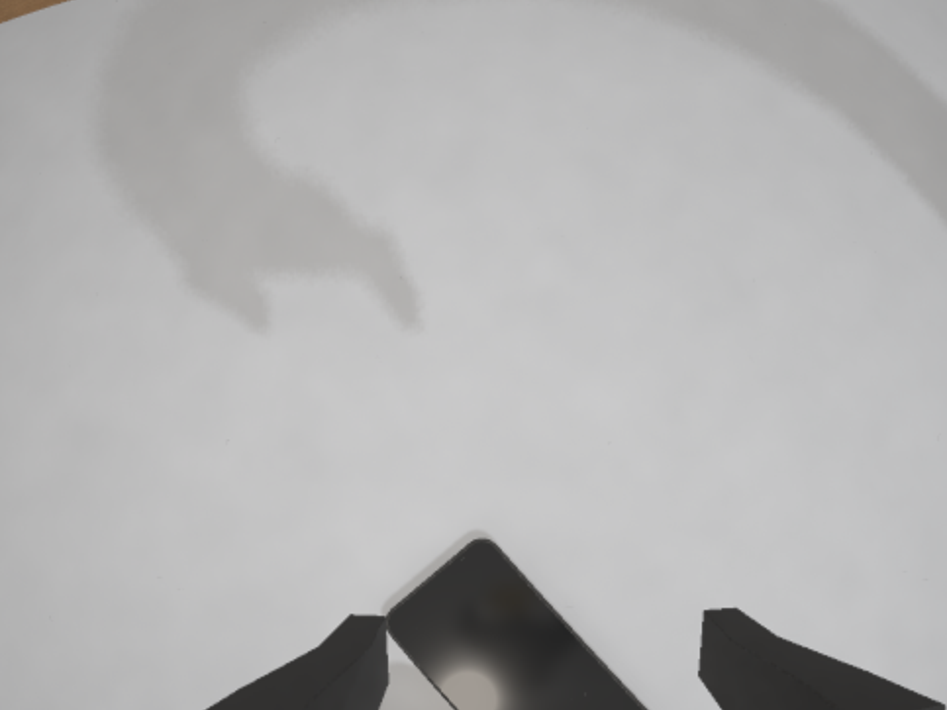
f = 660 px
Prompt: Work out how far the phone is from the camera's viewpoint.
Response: Approx. 31cm

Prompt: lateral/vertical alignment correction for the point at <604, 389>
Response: 5cm right, 6cm up

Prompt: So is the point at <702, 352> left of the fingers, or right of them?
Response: Right

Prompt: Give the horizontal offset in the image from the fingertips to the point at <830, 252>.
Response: 21cm right

